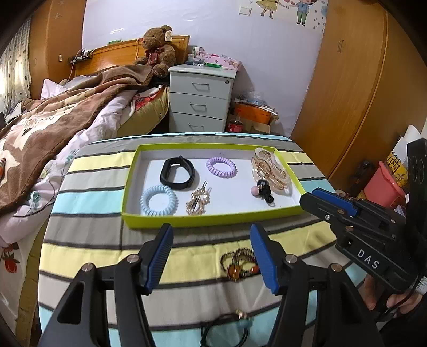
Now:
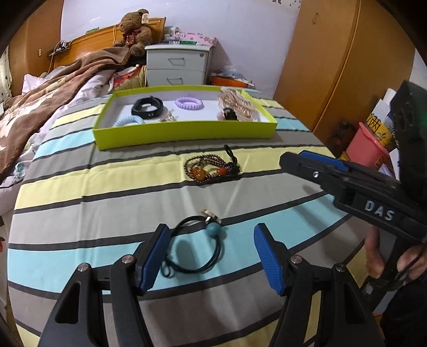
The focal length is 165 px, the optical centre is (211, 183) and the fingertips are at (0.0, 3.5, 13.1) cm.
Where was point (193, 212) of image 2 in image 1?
[228, 309]
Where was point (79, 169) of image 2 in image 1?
[111, 249]
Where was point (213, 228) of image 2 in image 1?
[242, 324]
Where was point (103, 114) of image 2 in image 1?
[129, 182]
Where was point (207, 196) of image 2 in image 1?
[240, 291]
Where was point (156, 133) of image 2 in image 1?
[192, 222]
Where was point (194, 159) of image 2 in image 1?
[230, 256]
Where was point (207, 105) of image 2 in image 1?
[240, 168]
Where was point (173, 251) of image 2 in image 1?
[209, 338]
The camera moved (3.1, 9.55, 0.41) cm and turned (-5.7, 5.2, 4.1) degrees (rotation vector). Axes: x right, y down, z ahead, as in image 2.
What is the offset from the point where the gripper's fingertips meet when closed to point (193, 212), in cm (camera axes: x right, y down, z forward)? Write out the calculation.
In image 1: (228, 309)
Lens distortion: too large to triangulate
Depth: about 15.6 cm
Right of the camera = (x - centre x) * depth / focal length = (193 - 211) * 15.6 / 165 = -1.7 cm
Down from the camera = (y - centre y) * depth / focal length = (212 - 183) * 15.6 / 165 = 2.7 cm
From the fingertips = (right, down, depth) - fingertips = (-1.7, 2.7, 15.6) - (0.0, 3.5, 13.1) = (-1.7, -0.8, 2.5) cm
Between the fingers? no
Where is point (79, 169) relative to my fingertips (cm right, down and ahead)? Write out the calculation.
In image 1: (111, 249)
Lens distortion: too large to triangulate
Depth: about 16.2 cm
Right of the camera: about -17.0 cm
Down from the camera: about -1.8 cm
From the fingertips = (right, down, depth) - fingertips = (-17.0, -1.8, 16.2) - (0.0, 3.5, 13.1) = (-17.0, -5.3, 3.1) cm
Between the fingers? no
